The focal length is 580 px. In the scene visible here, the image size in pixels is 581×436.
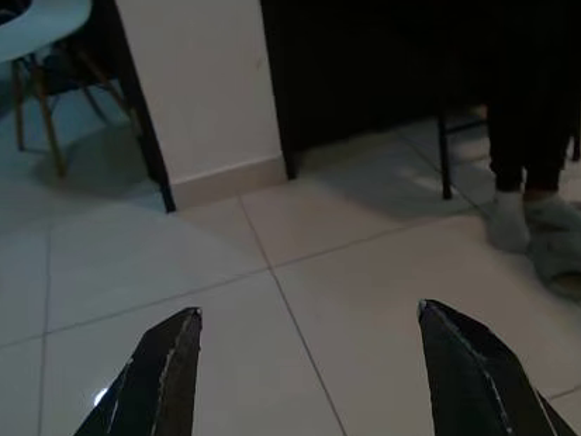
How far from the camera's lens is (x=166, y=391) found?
0.265ft

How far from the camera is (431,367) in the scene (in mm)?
103

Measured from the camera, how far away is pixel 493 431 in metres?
0.077

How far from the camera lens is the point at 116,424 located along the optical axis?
0.074m

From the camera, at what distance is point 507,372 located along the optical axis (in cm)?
8.4

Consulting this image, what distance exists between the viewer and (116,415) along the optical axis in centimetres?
7.6

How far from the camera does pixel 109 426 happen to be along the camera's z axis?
0.243 ft

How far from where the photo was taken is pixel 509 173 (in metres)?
1.326

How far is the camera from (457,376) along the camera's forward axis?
3.52 inches
